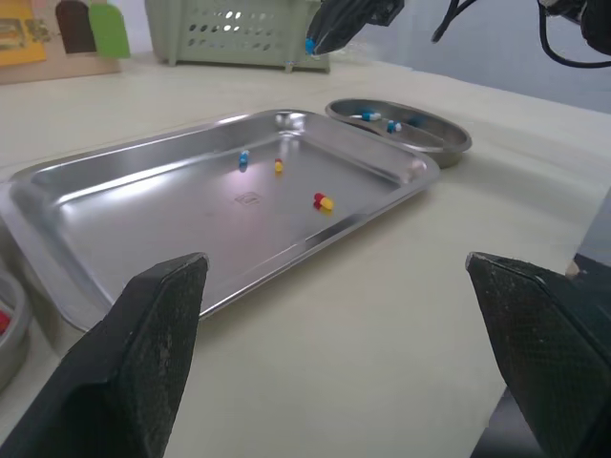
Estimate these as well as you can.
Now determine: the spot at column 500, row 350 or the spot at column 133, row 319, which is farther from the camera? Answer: the spot at column 500, row 350
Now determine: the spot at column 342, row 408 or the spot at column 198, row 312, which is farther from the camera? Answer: the spot at column 342, row 408
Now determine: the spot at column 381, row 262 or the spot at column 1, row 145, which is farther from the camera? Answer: the spot at column 1, row 145
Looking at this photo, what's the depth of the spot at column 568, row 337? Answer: roughly 6 centimeters
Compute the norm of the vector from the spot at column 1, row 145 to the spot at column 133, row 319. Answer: roughly 40 centimeters
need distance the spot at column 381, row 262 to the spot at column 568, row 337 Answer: roughly 20 centimeters
